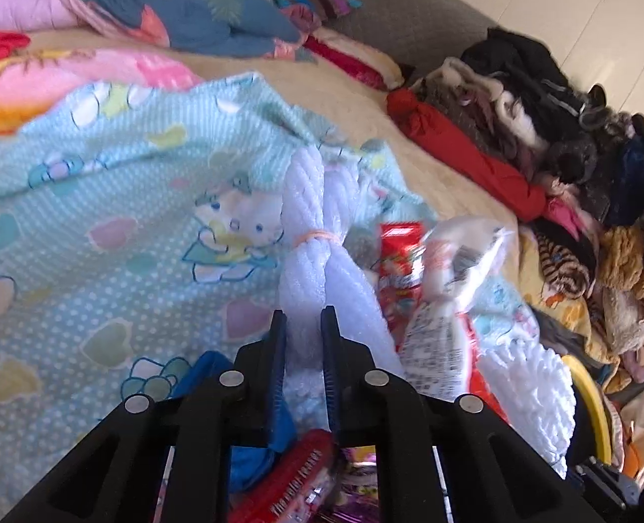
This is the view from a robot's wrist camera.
Depth to point x=214, y=324, please. Give it in centimeters. Digits only. 17.4
Does point x=337, y=76 or point x=107, y=63 sit farther from the camera? point x=337, y=76
Looking at this photo, would you say point x=363, y=113 is nearer to the camera than point x=168, y=62? (Y/N) N
